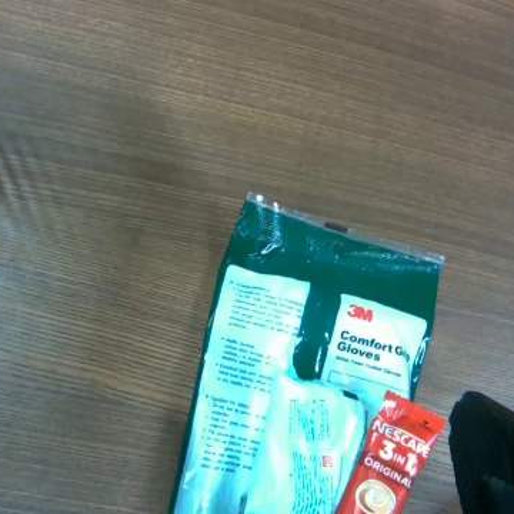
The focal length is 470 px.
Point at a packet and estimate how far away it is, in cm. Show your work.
Pixel: (406, 427)
Edges: (363, 452), (416, 477)
Size in pixels = sqrt((416 - 363)**2 + (477 - 452)**2) = 59 px
Real size ~ 2.8 cm
Distance from the camera = focal length * real size / size in pixels = 470 * 2.8 / 59 = 22.3 cm
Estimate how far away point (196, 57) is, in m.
0.33
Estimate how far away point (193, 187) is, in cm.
30.4
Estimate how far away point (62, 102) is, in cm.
30.4
